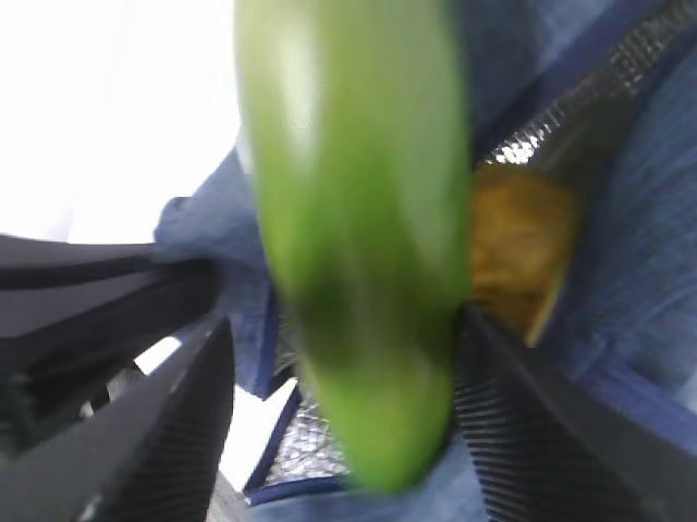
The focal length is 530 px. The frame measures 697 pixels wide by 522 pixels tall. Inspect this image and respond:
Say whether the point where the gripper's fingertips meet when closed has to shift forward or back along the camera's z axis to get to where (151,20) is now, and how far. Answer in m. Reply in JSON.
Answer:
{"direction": "forward", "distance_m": 0.406}

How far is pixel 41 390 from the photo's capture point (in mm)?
142

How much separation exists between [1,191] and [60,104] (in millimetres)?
111

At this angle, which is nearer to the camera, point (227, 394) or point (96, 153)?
point (227, 394)

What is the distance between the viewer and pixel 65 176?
605 mm

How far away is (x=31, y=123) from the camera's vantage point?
545 mm

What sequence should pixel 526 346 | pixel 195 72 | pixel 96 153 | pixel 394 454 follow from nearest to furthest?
pixel 526 346 → pixel 394 454 → pixel 195 72 → pixel 96 153

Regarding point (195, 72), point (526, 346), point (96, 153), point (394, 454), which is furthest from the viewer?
point (96, 153)

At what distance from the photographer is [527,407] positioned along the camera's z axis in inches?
3.28

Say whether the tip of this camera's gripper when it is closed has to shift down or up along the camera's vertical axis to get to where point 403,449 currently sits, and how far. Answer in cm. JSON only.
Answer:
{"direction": "down", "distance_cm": 2.6}

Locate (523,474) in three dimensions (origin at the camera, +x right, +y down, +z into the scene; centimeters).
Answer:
(2.7, 3.7, 8.4)

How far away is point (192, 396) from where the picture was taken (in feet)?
0.30

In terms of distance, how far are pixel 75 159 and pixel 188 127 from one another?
0.627 ft

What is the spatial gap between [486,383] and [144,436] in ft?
0.20

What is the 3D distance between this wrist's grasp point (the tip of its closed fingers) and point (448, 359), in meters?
0.03

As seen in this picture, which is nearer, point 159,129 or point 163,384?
point 163,384

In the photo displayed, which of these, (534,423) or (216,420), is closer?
(534,423)

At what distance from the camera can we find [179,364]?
0.09 meters

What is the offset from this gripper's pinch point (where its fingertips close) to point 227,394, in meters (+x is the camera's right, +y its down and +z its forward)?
(-0.025, 0.007, -0.008)

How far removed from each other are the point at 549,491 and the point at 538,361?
2.6cm

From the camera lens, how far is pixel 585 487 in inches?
2.51

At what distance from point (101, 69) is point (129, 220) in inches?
6.39

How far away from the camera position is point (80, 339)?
0.15 metres

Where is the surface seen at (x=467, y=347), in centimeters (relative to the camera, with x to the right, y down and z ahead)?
(2.4, 2.2, 11.1)

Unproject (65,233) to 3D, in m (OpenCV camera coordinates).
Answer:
(-0.341, -0.009, 0.644)

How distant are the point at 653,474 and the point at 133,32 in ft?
1.96

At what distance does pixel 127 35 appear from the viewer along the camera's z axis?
1.805 feet
